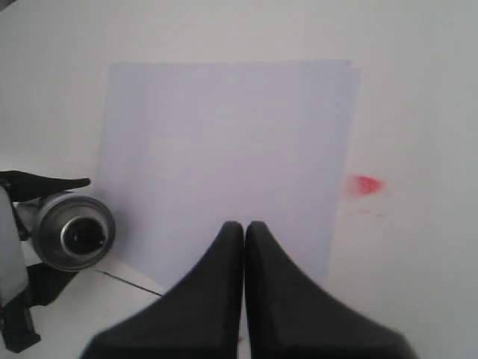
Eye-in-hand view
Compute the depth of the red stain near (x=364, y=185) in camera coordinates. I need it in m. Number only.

0.233

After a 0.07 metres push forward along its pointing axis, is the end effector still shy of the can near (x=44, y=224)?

Yep.

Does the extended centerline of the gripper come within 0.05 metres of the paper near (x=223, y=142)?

Yep.

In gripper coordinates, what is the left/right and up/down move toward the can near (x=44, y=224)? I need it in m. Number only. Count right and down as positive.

[-0.152, 0.073]

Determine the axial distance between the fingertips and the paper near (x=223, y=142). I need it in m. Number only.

0.194

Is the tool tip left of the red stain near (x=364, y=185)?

Yep.

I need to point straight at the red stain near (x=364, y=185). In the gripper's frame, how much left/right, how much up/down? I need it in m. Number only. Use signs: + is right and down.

[0.079, 0.020]

